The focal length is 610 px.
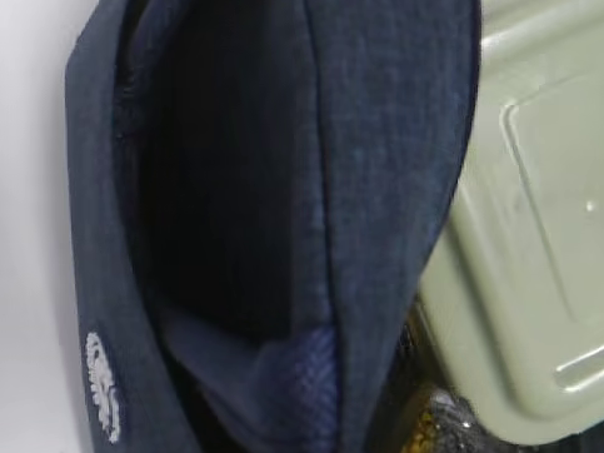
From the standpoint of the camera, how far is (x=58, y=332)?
290 mm

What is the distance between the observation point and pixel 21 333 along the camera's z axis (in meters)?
0.285

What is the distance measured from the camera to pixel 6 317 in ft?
0.934

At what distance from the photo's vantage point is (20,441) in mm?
276

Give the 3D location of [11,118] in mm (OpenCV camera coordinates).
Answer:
(-145, -54, 306)

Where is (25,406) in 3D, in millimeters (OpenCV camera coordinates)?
(-122, 79, 279)

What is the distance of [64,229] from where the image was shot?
0.301m

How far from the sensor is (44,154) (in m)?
0.307

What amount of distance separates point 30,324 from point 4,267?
1.17 inches

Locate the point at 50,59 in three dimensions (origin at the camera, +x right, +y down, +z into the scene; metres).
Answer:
(-0.132, -0.088, 0.319)

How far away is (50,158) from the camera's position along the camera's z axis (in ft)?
1.008

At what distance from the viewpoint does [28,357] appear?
28.4 centimetres

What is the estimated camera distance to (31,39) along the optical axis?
31.8 centimetres
